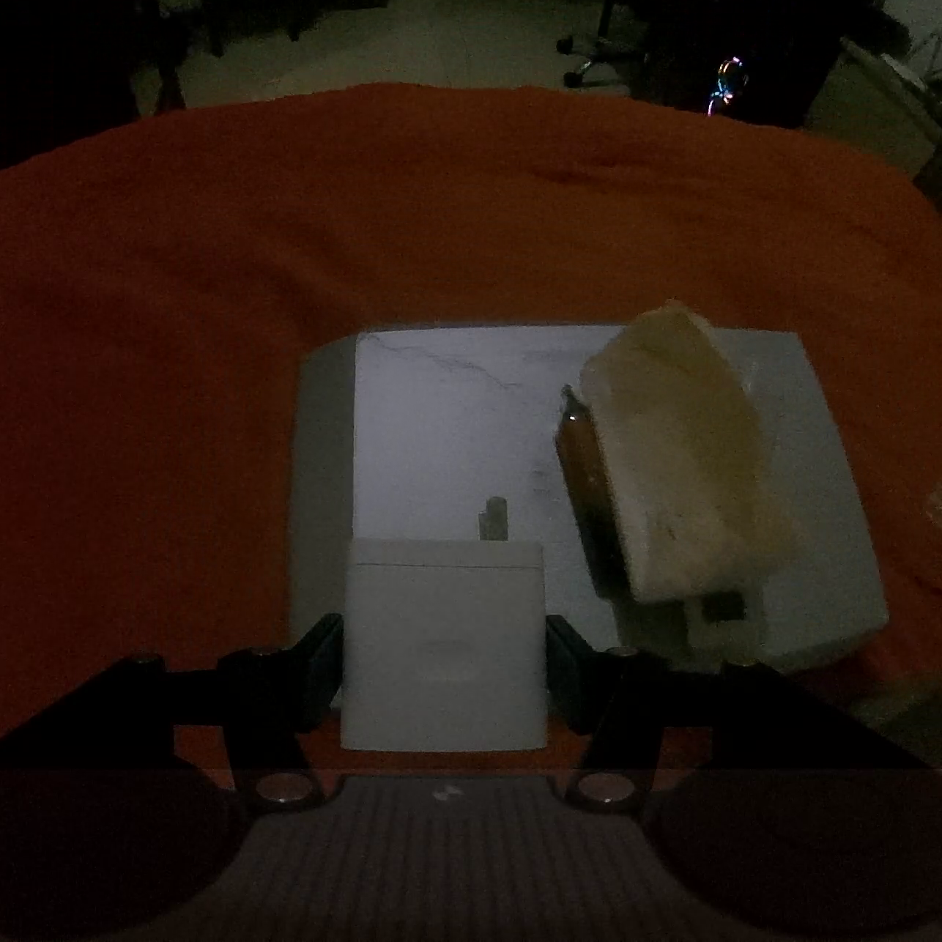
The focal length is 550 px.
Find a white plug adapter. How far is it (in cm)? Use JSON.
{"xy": [444, 672], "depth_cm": 12.5}
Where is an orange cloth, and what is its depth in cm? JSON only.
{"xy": [159, 357], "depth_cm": 34.6}
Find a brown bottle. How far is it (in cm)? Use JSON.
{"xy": [584, 474], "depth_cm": 29.8}
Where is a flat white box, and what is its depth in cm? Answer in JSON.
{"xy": [423, 430], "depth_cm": 32.0}
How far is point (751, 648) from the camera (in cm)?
26.8
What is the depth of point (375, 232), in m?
0.403
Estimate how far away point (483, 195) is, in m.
0.430
